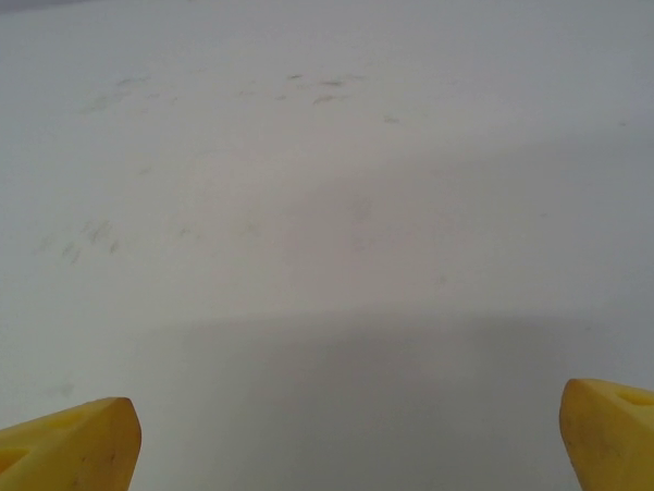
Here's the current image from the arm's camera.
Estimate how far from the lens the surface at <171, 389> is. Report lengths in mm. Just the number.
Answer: 161
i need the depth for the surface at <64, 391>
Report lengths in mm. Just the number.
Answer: 167
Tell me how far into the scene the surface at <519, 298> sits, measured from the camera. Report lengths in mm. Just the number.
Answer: 161
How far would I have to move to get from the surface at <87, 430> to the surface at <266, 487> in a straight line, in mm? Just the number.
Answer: 77
